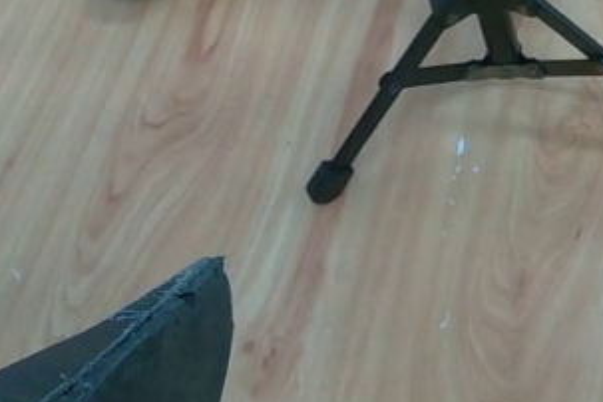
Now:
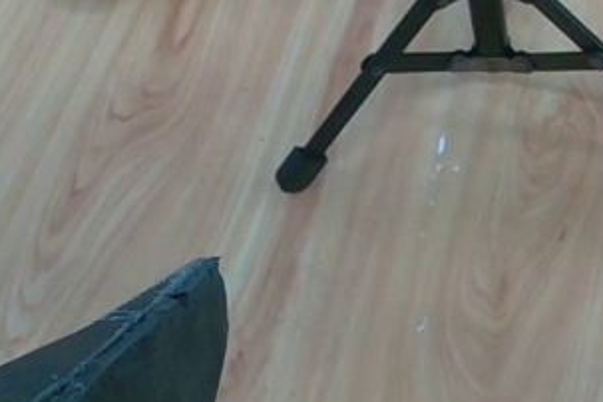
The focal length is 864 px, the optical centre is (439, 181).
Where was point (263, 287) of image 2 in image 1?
[292, 287]
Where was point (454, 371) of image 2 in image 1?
[476, 364]
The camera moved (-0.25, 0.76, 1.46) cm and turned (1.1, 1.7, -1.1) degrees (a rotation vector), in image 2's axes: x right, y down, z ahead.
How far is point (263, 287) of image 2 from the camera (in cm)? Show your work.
Same point in image 1: (292, 287)
Lens distortion: small
Without the rotation = (292, 287) rotated by (-1.1, -1.7, 1.1) degrees = (263, 301)
Shift in y = 301 - 287 = 14 px
Pixels from centre = 301 - 181 = 120 px
Depth = (focal length * move down - pixels from centre * move ahead) / shift = (864 * 0.76 - 120 * 1.46) / 14 = (656.64 - 175.2) / 14 = 481.44 / 14 = 34.4 cm
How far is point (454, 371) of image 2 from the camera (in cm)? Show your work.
Same point in image 1: (476, 364)
Lens distortion: small
Without the rotation = (476, 364) rotated by (-1.1, -1.7, 1.1) degrees = (447, 382)
Shift in y = 382 - 371 = 11 px
Pixels from centre = 382 - 181 = 201 px
Depth = (focal length * move down - pixels from centre * move ahead) / shift = (864 * 0.76 - 201 * 1.46) / 11 = (656.64 - 293.46) / 11 = 363.18 / 11 = 33.0 cm
